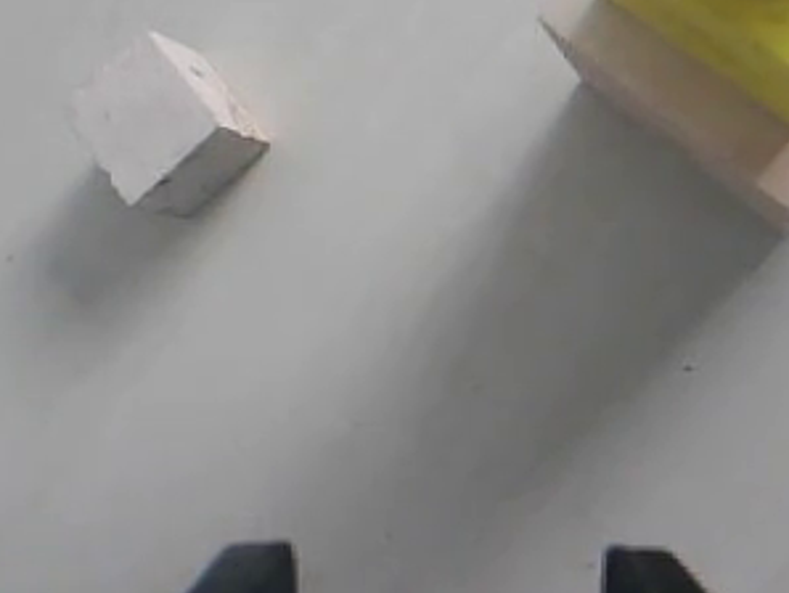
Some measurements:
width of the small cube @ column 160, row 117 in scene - 48 millimetres
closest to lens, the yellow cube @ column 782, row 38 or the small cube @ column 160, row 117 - the yellow cube
